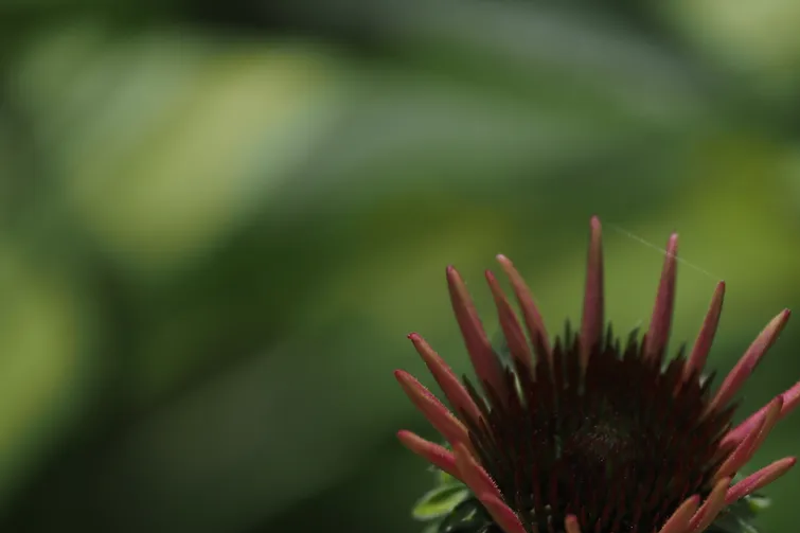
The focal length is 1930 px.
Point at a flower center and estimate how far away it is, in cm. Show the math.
Position in the image: (601, 444)
Endpoints: (480, 455), (725, 431)
Apparent span = sqrt((725 - 480)^2 + (455 - 431)^2) = 246 px
Real span: about 2.3 cm
Depth = focal length * real span / apparent span = 1930 * 2.3 / 246 = 18.0 cm
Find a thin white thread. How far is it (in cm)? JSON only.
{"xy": [660, 250], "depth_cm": 19.5}
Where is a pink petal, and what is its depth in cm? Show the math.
Position in the image: (592, 295)
Endpoints: (585, 368), (598, 218)
Apparent span = sqrt((598 - 585)^2 + (368 - 218)^2) = 151 px
Real span: about 1.4 cm
Depth = focal length * real span / apparent span = 1930 * 1.4 / 151 = 17.9 cm
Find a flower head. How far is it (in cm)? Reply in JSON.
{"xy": [586, 482], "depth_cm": 17.5}
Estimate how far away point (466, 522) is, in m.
0.176
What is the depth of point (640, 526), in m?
0.175
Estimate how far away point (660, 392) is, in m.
0.181
